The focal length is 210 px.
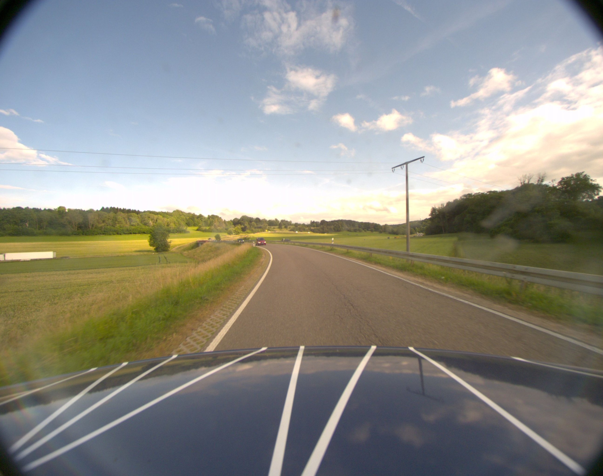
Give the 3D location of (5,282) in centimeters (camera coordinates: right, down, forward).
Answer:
(-4408, 624, 3137)

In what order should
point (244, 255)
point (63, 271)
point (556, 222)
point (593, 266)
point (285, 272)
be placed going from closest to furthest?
point (285, 272), point (244, 255), point (593, 266), point (63, 271), point (556, 222)

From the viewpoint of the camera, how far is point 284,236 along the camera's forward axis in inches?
1869

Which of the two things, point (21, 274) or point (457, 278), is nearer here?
point (457, 278)

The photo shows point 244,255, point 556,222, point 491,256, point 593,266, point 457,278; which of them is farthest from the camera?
point 556,222

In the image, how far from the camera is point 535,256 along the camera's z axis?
47.7 meters

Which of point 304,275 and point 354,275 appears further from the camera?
point 304,275

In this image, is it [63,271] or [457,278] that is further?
[63,271]

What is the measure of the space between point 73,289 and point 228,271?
2414 centimetres

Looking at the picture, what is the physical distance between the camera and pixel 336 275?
349 inches

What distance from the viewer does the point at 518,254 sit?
51832mm

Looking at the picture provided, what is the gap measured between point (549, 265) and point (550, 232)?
185 ft

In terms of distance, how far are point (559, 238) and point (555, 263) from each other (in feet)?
174

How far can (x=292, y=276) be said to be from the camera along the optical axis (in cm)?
918

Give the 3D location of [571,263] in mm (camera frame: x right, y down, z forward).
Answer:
(47396, 4046, 37297)

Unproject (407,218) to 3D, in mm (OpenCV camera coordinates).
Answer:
(15592, -3229, 31606)

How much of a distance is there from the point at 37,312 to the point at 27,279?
3137cm

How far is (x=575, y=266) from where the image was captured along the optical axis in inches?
1366

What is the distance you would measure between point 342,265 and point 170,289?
7.93 meters

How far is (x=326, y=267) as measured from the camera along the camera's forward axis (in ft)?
36.5

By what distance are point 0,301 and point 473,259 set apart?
73239 mm

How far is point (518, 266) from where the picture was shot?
1492 inches

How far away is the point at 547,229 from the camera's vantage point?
73.6 metres
